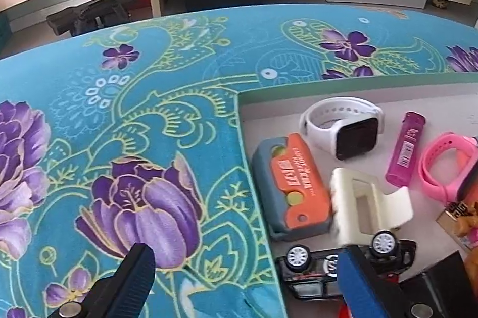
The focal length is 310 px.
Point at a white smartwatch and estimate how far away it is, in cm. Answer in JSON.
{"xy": [344, 124], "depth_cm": 20.4}
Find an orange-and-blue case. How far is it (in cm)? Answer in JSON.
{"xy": [288, 195], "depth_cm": 18.8}
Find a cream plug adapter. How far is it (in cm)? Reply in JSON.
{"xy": [359, 213], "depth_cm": 16.7}
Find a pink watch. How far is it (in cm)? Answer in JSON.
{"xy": [446, 162], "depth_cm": 22.2}
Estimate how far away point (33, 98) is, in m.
0.270
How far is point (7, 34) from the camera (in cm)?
118.9
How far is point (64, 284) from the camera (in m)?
0.168
